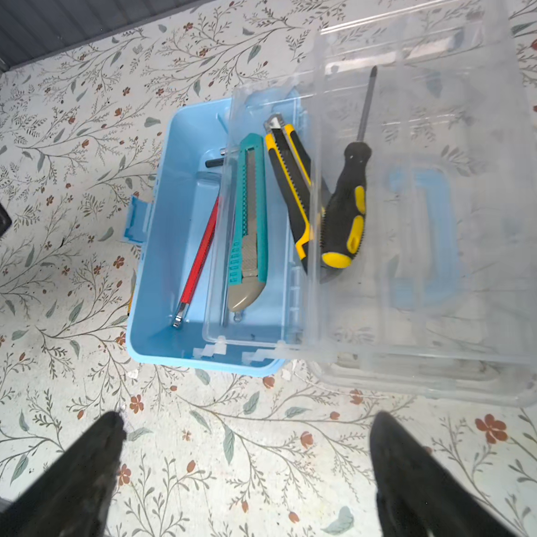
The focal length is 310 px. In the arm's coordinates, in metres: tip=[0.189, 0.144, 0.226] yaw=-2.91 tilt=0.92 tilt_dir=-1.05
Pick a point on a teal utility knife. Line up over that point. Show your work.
Teal utility knife: pixel (249, 253)
Where the gripper would land: (329, 403)
Offset right in the picture: about -0.041 m
Offset up in the picture: about 0.108 m
Picture right, in the arm's axes = (cos(yaw), sin(yaw)) = (cos(-2.91), sin(-2.91)) = (-0.973, -0.230)
Picture up, in the arm's axes = (-sin(yaw), cos(yaw)) = (0.230, -0.973)
Move = offset right * picture right + offset up * picture up = -0.041 * (-0.973, -0.230) + 0.108 * (0.230, -0.973) = (0.065, -0.096) m
New position = tip + move = (0.189, 0.144) + (0.065, -0.096) = (0.254, 0.048) m
Length of the move = sqrt(0.065^2 + (-0.096)^2) = 0.116 m
Lined up already (within 0.02 m)? 0.116 >= 0.02, so no
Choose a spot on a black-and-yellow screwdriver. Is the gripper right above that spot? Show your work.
Black-and-yellow screwdriver: pixel (344, 211)
Where the gripper would land: (329, 403)
Offset right in the picture: about 0.037 m
Offset up in the picture: about 0.107 m
Picture right, in the arm's axes = (cos(yaw), sin(yaw)) = (cos(-2.91), sin(-2.91)) = (-0.973, -0.230)
Picture up, in the arm's axes = (-sin(yaw), cos(yaw)) = (0.230, -0.973)
Move = offset right * picture right + offset up * picture up = 0.037 * (-0.973, -0.230) + 0.107 * (0.230, -0.973) = (-0.011, -0.113) m
New position = tip + move = (0.189, 0.144) + (-0.011, -0.113) = (0.178, 0.031) m
Length of the move = sqrt((-0.011)^2 + (-0.113)^2) = 0.114 m
Lined up (within 0.02 m)? 0.114 >= 0.02, so no
